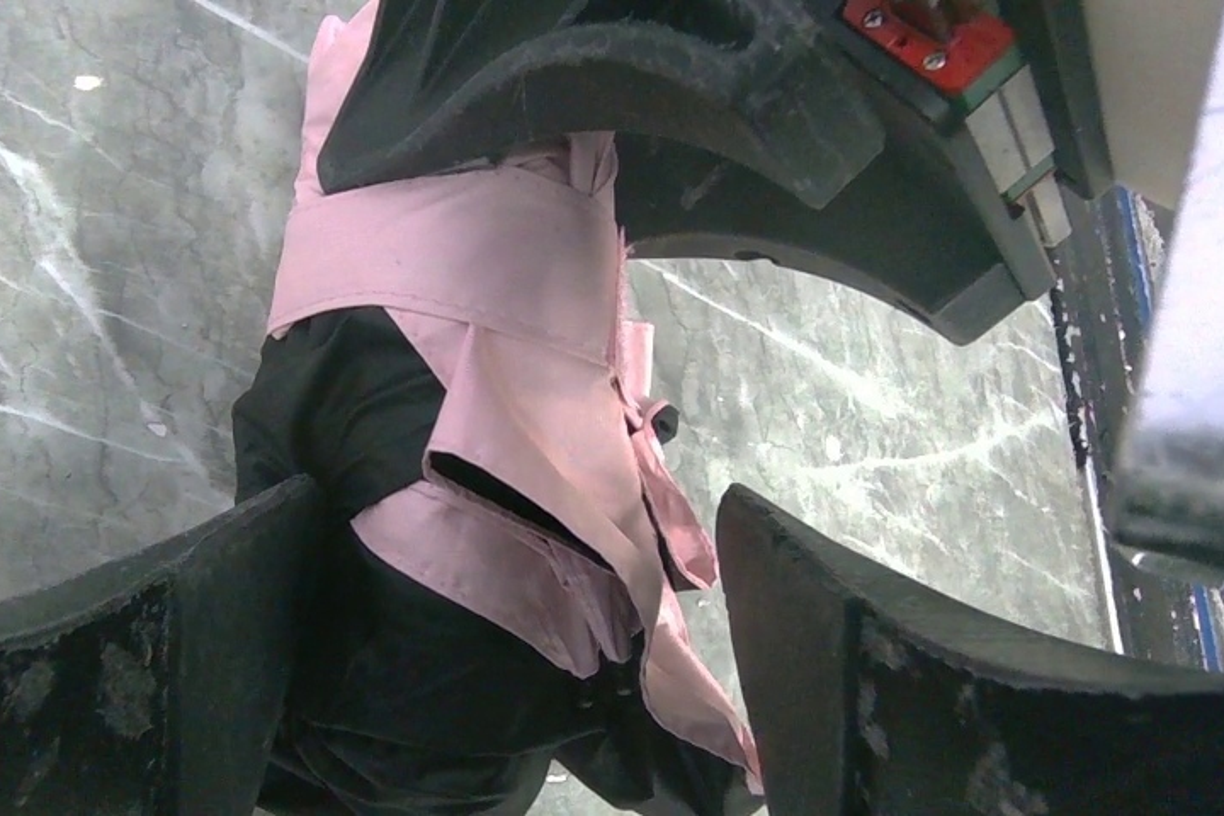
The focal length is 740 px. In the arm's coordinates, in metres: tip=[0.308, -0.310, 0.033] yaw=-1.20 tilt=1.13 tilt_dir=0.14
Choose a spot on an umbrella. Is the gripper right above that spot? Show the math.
Umbrella: pixel (507, 376)
Going straight down, the gripper lands at: (515, 498)
Offset right in the image ≈ -0.013 m
Offset up in the image ≈ 0.018 m
Image right, in the arm's axes = (cos(yaw), sin(yaw)) = (cos(-1.20), sin(-1.20)) = (0.362, -0.932)
Image up, in the arm's axes = (-sin(yaw), cos(yaw)) = (0.932, 0.362)
Move = offset right × image right + offset up × image up = -0.013 × (0.362, -0.932) + 0.018 × (0.932, 0.362) = (0.012, 0.019) m
Goal = tip + move = (0.308, -0.310) + (0.012, 0.019) = (0.320, -0.291) m
Distance to move = √(0.012² + 0.019²) = 0.022 m
Lined up (within 0.02 m)? 0.022 ≥ 0.02, so no
